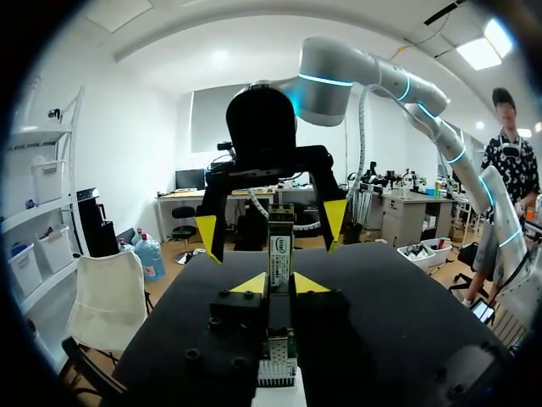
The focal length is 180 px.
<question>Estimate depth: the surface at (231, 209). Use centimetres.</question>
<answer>289.0 centimetres.</answer>
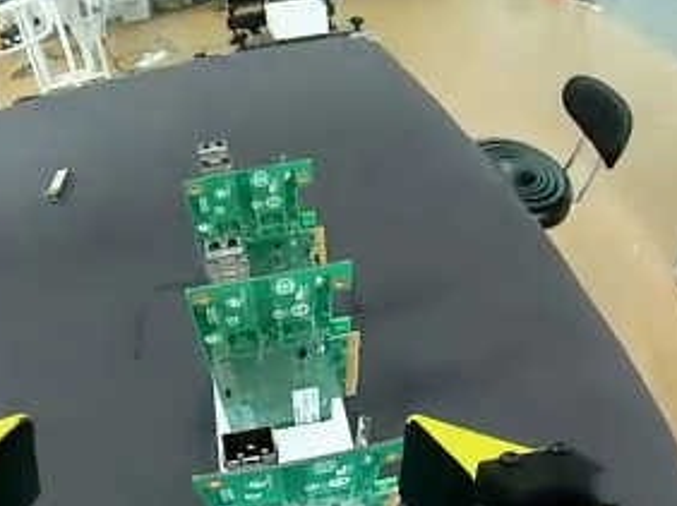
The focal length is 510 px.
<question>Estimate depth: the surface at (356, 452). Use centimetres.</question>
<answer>13.9 centimetres.</answer>
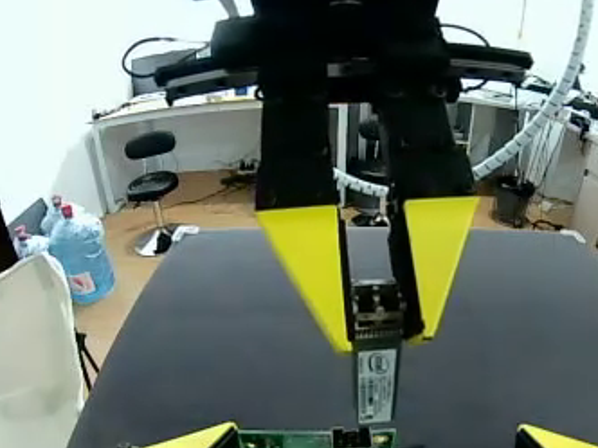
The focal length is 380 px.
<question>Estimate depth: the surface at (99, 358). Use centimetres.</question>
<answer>139.1 centimetres.</answer>
